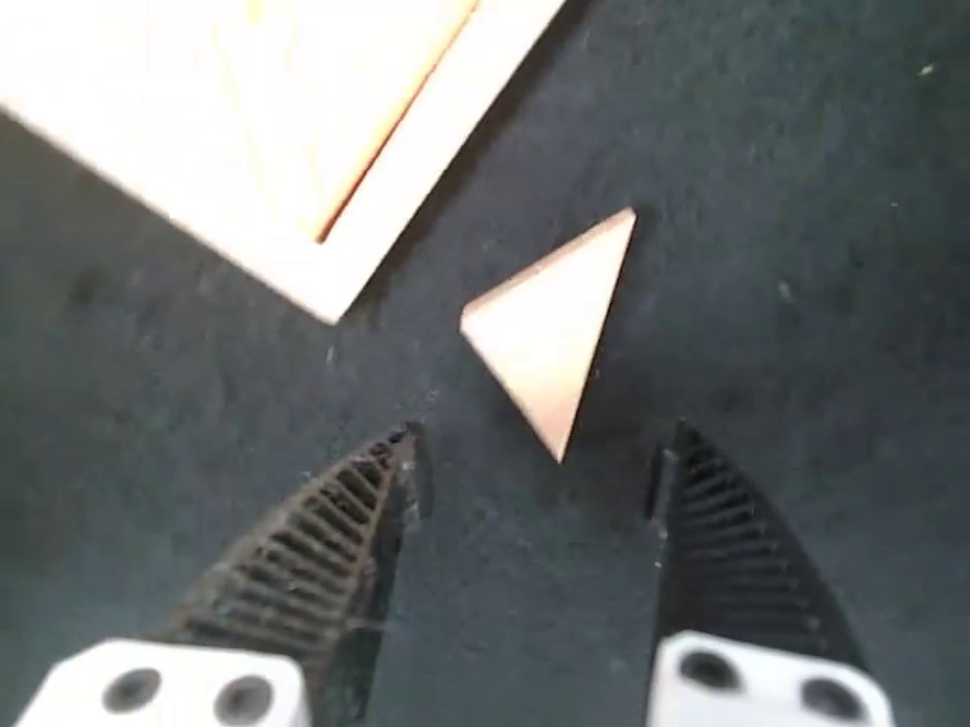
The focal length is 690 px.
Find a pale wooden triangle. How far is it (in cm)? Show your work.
Position in the image: (534, 329)
Edge pixels: (476, 299), (599, 336)
Span in the image = √((599 - 476)² + (336 - 299)²) = 128 px
Real span ≈ 2.6 cm
Distance from the camera = focal length · real span / span in the image = 690 · 2.6 / 128 = 14.0 cm
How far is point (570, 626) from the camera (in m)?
0.18
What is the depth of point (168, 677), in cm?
7.3
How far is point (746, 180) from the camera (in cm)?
13.1
